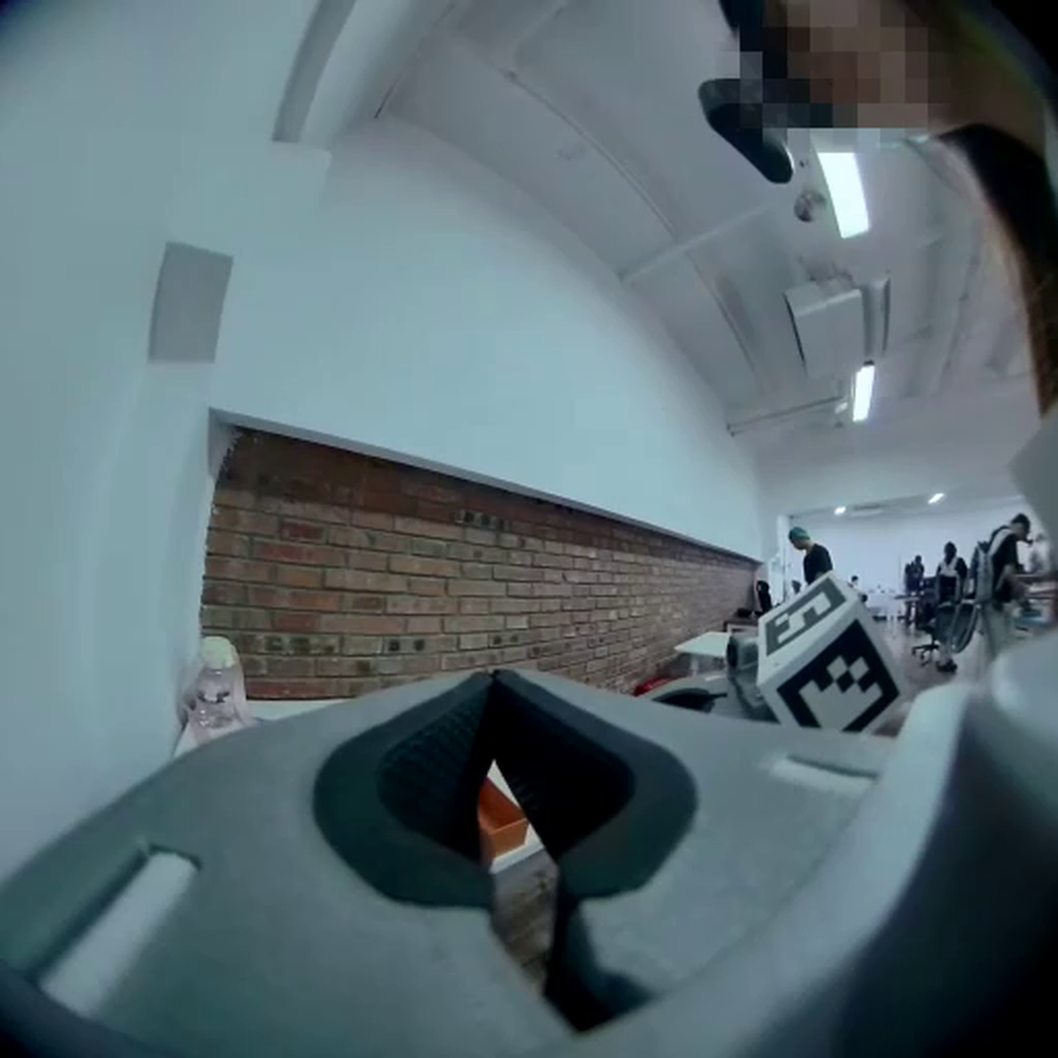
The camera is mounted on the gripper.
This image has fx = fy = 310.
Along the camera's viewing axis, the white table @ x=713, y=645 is 1827 mm out.
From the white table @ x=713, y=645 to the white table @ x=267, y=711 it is 2445 mm.
